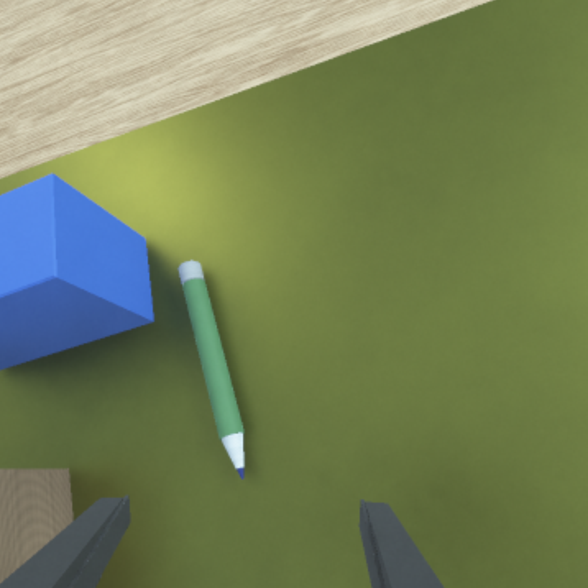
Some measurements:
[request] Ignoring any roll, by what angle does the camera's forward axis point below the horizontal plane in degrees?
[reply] 63
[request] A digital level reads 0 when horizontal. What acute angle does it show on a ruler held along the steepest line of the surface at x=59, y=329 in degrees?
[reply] 90
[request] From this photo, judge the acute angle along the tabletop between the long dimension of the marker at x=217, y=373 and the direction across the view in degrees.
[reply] 73
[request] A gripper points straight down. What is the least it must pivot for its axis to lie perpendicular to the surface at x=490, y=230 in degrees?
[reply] 0
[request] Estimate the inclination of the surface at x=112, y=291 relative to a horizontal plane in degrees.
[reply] 90
